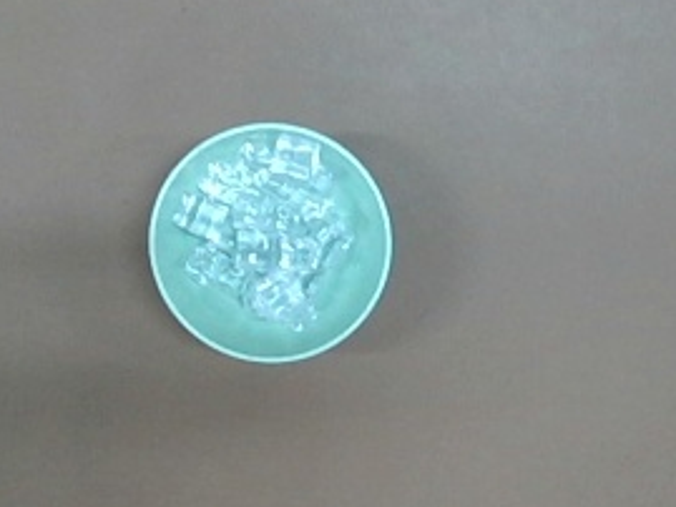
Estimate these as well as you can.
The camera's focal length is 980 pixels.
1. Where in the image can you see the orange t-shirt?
no orange t-shirt in this image
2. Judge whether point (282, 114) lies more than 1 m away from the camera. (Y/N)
N
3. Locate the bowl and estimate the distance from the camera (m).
(179, 287), 0.56 m
